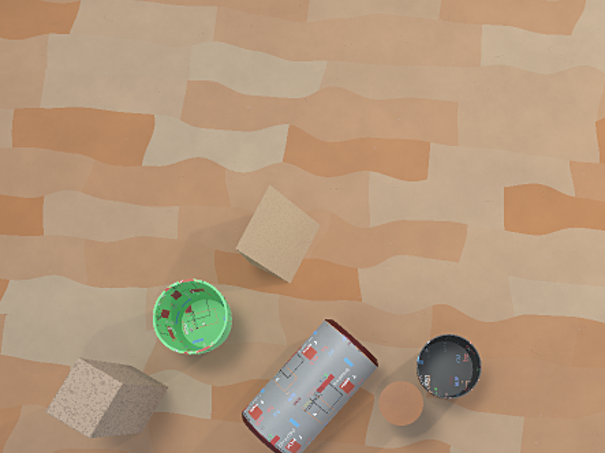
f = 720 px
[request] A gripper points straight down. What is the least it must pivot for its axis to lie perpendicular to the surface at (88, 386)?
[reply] 0°.
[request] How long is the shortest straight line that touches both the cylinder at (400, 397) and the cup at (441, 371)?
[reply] 7 mm.
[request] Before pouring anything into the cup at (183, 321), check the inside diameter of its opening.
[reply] 64 mm.
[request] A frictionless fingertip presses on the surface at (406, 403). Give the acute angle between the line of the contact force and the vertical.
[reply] 0°.
